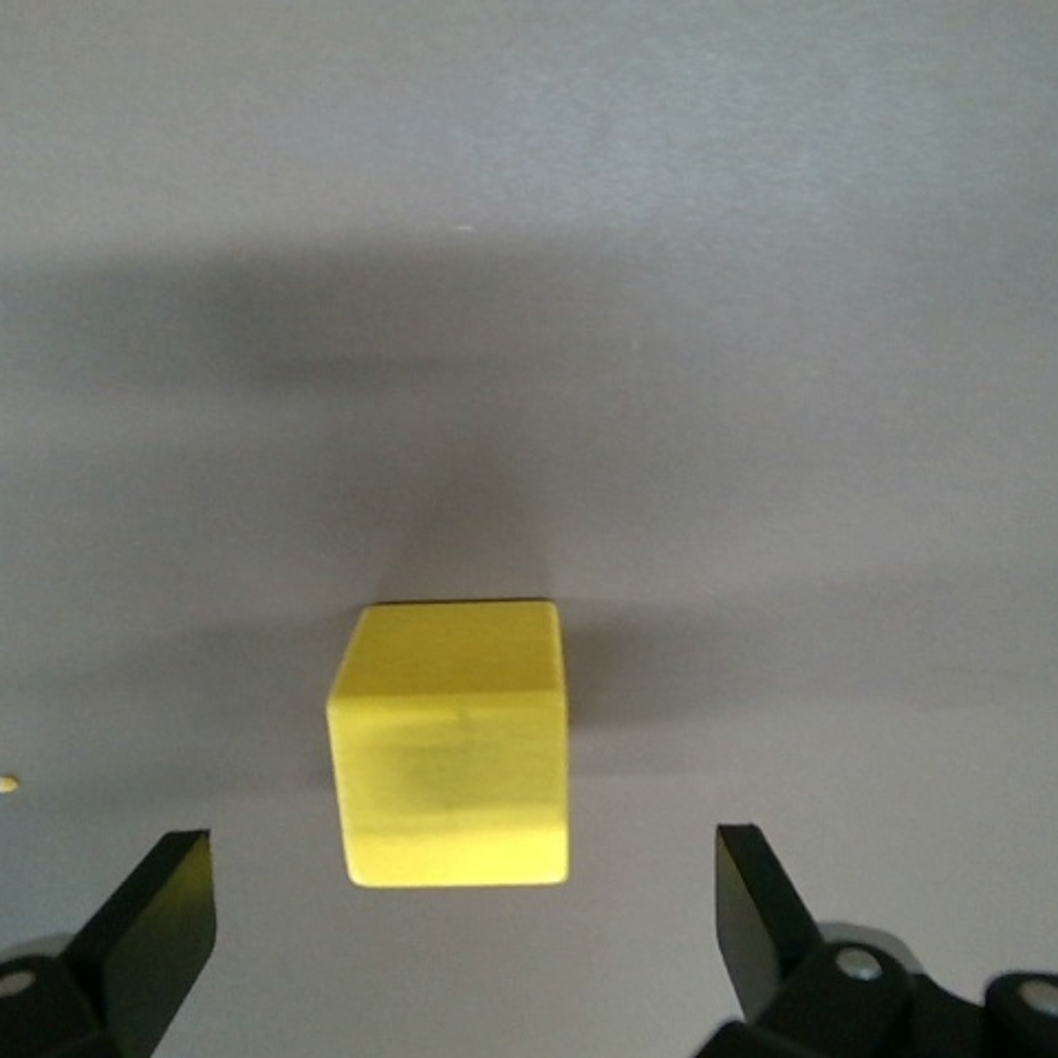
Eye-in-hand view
With the gripper opened to 7.3 centimeters, will the yellow block located at (450, 721) fit between the fingers?
A: Yes B: No
A
please estimate depth for the yellow block located at (450, 721)
A: 29.1 centimeters B: 10.3 centimeters C: 48.9 centimeters D: 17.3 centimeters
D
